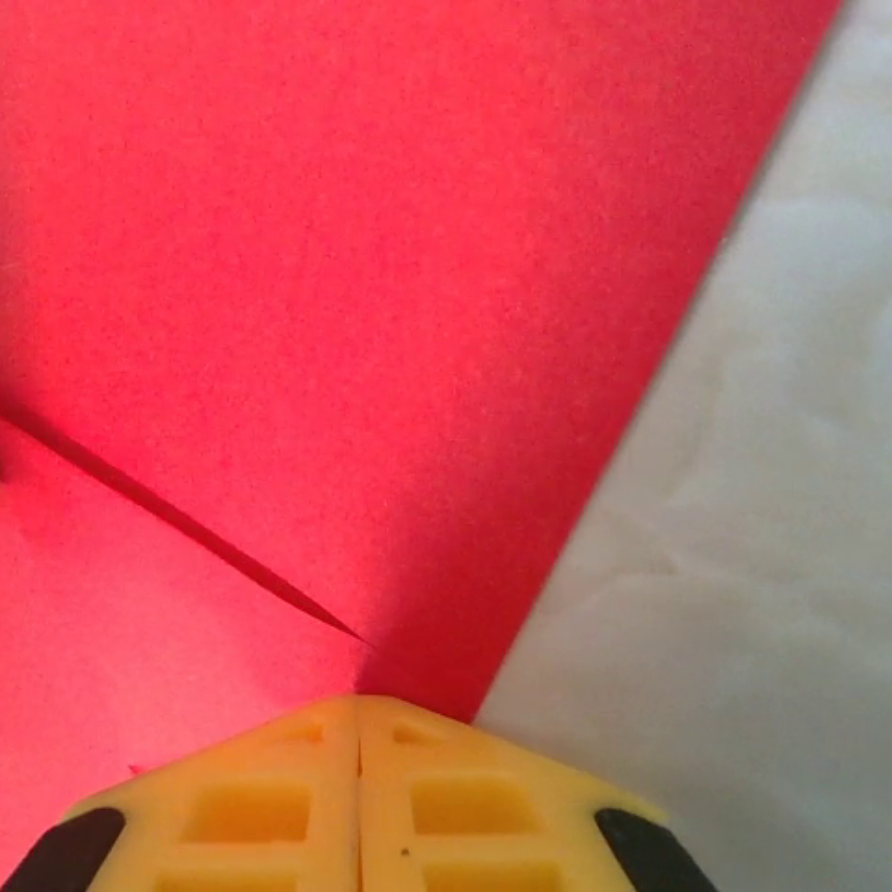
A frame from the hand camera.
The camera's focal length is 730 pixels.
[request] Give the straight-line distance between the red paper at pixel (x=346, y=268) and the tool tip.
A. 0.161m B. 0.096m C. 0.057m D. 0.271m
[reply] C.
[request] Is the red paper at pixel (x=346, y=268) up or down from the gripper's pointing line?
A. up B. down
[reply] A.
